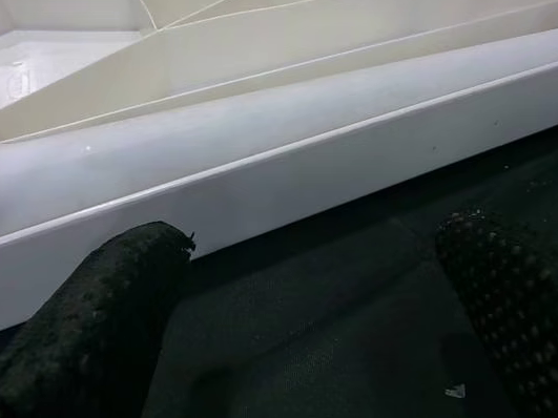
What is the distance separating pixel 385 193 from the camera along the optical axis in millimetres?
159

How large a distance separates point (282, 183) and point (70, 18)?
222 millimetres

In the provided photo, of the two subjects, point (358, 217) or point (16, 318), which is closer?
point (16, 318)

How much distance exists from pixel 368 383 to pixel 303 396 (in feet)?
0.056

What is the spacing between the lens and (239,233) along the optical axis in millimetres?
133

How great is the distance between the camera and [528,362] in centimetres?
6.9

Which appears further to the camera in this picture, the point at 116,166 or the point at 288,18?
the point at 288,18

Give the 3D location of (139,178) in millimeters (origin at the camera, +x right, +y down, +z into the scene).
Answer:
(-35, -8, 105)

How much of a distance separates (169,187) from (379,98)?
6.6 cm

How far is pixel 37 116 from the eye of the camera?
0.138 metres

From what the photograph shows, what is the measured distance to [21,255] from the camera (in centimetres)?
10.0

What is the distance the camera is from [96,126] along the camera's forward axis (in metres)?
0.108

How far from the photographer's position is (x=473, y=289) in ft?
0.287

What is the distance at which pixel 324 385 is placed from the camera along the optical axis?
0.111 m

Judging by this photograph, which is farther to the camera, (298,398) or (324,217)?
(324,217)

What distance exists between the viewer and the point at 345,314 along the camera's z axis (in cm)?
12.6

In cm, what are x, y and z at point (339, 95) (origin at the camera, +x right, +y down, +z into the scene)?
(1.7, -3.3, 12.2)

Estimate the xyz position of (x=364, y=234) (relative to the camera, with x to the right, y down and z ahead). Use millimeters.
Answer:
(29, 9, 146)

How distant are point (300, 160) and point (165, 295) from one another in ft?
0.184

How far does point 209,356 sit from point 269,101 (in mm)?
72

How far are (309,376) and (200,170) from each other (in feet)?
0.201
